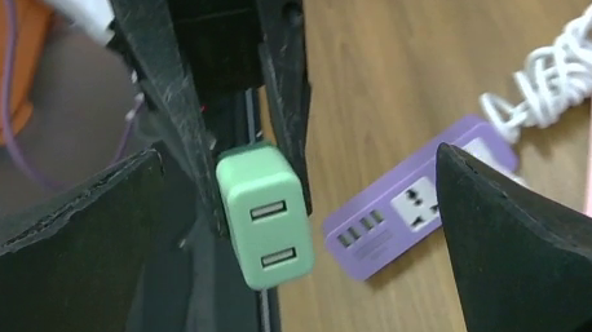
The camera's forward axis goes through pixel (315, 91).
In the camera frame (x right, y down, z forward), what are the coordinates of the green USB plug if the origin is placed at the point where the gripper's fingertips meet? Use mm.

(-13, 16, 26)

How far is the purple power strip from the closed-fingertip point along each camera axis (x right, y down, z forward)? Report x, y, z in mm, measured from the fingertips.

(66, 75, 242)

